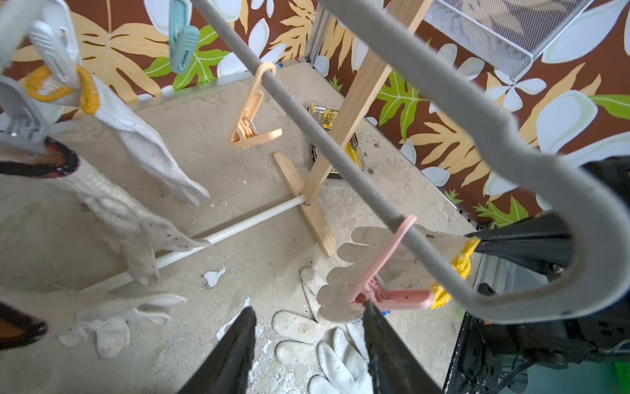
Side offset from my fingertips to the white clip at (51, 34)?
a: 17 cm left
b: 17 cm right
-> a: 17 cm left
Tell me how much farther the gripper must advance to line up with the white clip at (51, 34).
a: 11 cm
b: 51 cm
c: 30 cm
d: 18 cm
-> a: 11 cm
you need to point at the white clip at (51, 34) - up or down in your camera picture?
a: up
b: down
-> a: up
